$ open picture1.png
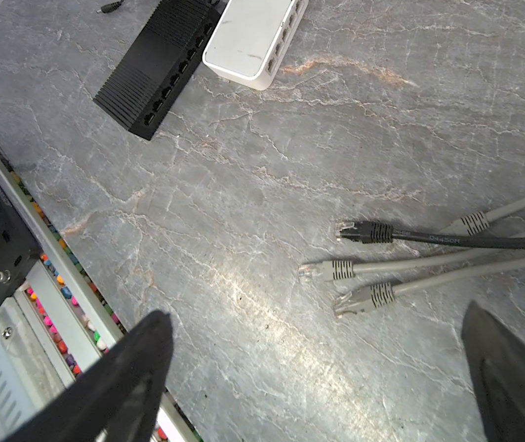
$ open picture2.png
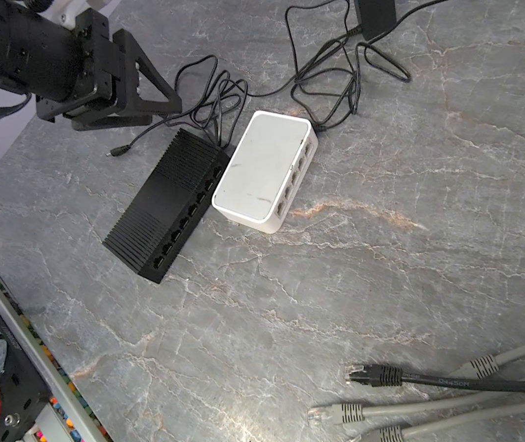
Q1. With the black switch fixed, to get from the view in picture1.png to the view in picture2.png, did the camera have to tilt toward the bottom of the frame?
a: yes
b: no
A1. b

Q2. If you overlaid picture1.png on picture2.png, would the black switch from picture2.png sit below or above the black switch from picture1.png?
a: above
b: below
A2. b

